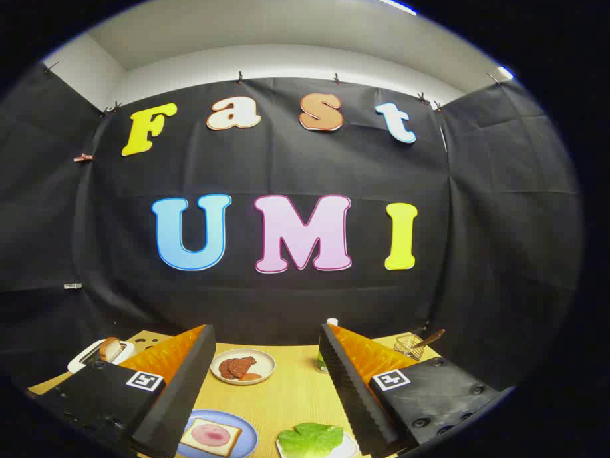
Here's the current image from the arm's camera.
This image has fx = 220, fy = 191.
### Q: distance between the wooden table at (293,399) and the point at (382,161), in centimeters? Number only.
98.4

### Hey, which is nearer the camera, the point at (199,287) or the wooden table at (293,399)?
wooden table at (293,399)

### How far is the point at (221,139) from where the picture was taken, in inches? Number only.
30.2

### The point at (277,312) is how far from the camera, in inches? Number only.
29.3

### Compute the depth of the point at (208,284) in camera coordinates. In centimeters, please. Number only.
72.6

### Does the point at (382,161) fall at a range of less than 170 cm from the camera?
Yes

